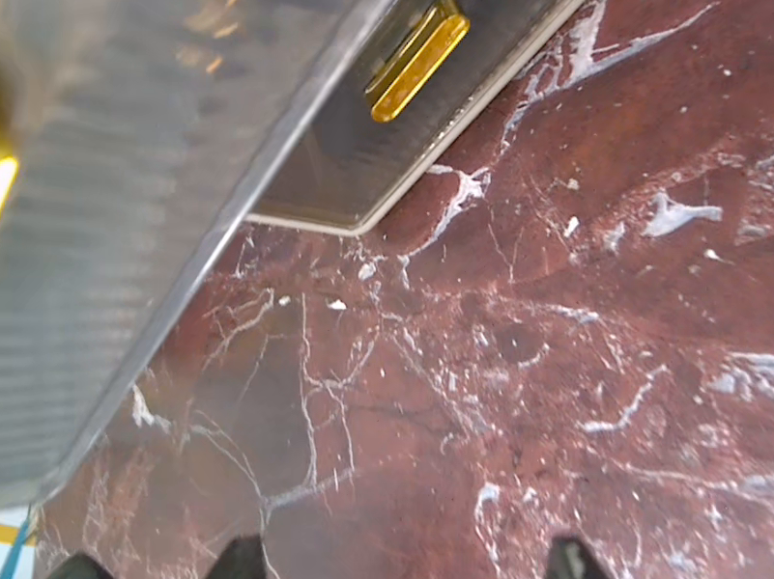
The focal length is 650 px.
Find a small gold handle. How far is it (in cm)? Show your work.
Pixel: (444, 25)
Endpoints: (371, 113), (458, 8)
Span in pixels = √((458 - 371)² + (113 - 8)²) = 136 px
Actual span ≈ 4.8 cm
Distance = focal length · actual span / span in pixels = 650 · 4.8 / 136 = 22.9 cm
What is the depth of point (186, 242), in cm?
10.7
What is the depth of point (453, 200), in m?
0.292
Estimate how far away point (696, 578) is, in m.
0.196
